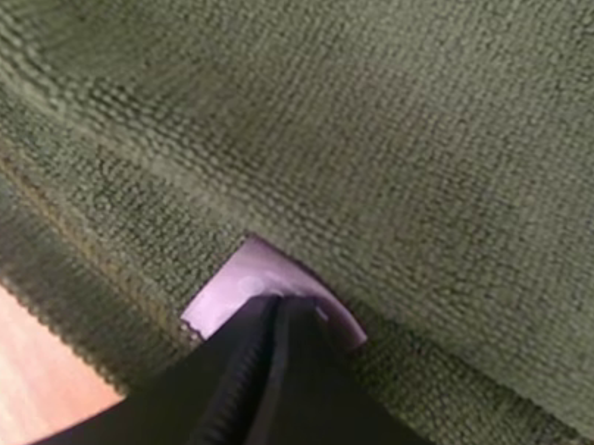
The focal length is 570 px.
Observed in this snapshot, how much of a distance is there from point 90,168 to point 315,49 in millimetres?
71

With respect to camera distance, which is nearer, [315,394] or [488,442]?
[315,394]

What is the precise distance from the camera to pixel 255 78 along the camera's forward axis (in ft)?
0.53

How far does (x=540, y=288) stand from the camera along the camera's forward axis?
0.15 meters

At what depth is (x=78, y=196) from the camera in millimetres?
162

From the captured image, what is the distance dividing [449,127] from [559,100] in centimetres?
3.4

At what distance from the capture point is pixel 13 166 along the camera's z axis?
0.538 feet

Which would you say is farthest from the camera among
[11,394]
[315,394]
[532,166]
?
[532,166]

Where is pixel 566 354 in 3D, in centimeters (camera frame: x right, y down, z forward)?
(7.4, 3.6, 15.4)

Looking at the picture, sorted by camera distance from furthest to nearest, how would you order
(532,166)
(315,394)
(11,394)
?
(532,166) > (11,394) > (315,394)

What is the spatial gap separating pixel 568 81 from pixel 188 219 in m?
0.12

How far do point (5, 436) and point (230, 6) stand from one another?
122mm

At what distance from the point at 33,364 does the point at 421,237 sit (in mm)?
99

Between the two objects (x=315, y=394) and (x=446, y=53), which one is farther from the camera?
(x=446, y=53)

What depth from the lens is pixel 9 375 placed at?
134mm

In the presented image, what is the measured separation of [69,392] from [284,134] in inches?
3.20

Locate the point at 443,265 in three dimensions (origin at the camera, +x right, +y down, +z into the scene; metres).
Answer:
(0.040, 0.012, 0.155)

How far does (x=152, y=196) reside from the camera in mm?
162

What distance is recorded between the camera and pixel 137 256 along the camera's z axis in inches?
6.39

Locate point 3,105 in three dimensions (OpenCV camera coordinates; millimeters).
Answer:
(-82, -33, 163)

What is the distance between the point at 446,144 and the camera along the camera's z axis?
158 mm

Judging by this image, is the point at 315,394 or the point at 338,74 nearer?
the point at 315,394

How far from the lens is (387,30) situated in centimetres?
16.1
